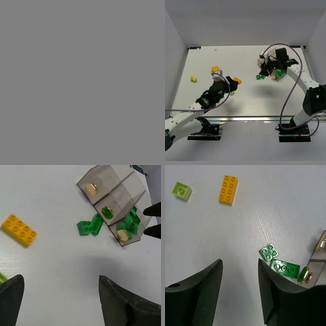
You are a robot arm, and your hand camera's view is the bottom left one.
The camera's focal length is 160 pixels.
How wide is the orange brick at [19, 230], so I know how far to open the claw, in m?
About 0.036 metres
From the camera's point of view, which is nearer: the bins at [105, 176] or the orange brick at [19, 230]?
The orange brick
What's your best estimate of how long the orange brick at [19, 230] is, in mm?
About 63 millimetres
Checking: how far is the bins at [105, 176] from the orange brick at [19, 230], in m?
About 0.408 metres
